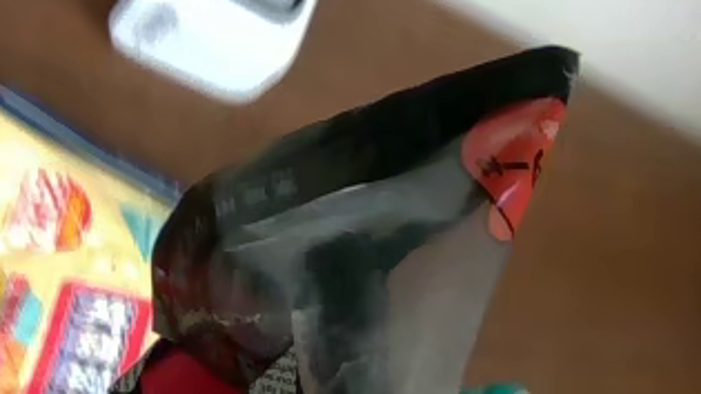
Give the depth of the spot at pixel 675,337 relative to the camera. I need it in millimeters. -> I'd say 692 millimeters.
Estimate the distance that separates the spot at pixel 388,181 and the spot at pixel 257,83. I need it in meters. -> 0.346 meters
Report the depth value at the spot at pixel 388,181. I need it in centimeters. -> 8.9 centimeters or so.
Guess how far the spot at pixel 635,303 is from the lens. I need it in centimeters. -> Roughly 66.0 centimeters.
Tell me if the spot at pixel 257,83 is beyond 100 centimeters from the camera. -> no
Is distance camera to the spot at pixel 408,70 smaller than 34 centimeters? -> no
